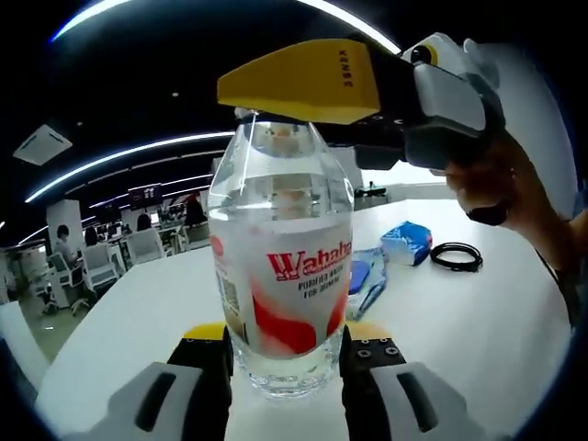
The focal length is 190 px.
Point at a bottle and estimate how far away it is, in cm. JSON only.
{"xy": [280, 197], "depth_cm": 5.9}
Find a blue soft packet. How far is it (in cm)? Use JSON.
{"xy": [407, 243], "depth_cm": 34.9}
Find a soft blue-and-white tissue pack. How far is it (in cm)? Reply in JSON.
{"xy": [362, 296], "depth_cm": 25.2}
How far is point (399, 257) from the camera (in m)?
0.361
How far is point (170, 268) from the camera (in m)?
0.579
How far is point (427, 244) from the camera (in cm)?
36.7
